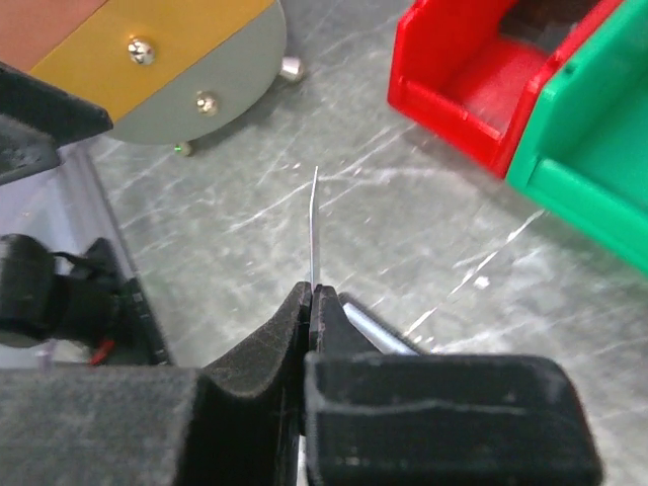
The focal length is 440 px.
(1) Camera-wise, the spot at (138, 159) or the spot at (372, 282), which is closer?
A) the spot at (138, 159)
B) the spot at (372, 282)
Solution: B)
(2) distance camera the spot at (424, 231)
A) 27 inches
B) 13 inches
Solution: B)
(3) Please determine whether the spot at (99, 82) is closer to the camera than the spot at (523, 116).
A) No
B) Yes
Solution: A)
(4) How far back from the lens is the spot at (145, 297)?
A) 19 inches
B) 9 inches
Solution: A)
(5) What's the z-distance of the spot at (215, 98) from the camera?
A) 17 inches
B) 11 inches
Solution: A)
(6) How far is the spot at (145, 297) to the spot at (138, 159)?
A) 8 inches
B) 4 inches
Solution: A)
